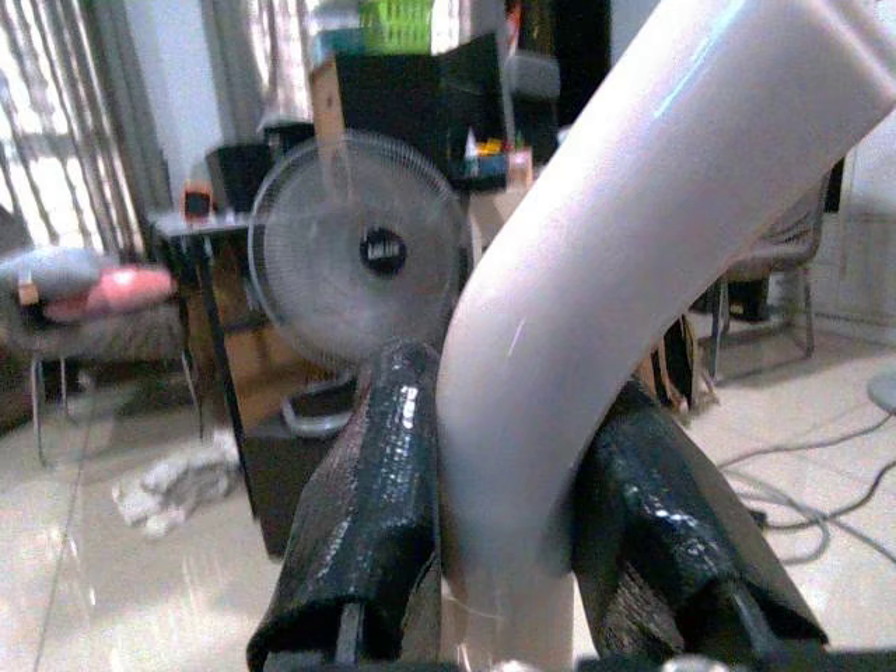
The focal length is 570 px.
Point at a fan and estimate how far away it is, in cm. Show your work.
Location: (359, 234)
Edge pixels: (261, 300), (468, 252)
Span in the image = sqrt((468 - 261)^2 + (300 - 252)^2) = 212 px
Physical span: about 39.2 cm
Depth = focal length * physical span / span in the image = 570 * 39.2 / 212 = 105.4 cm
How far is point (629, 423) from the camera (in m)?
0.07
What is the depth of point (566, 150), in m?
0.06
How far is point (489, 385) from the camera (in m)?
0.07
